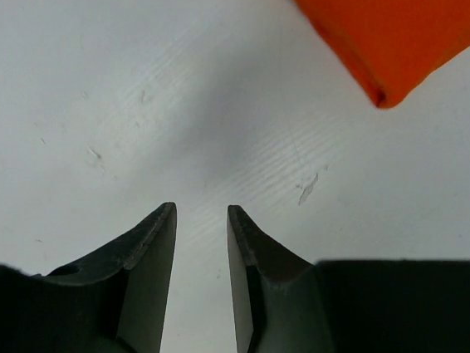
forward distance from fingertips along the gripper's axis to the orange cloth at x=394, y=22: 12 centimeters.
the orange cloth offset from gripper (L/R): 12 centimeters right.
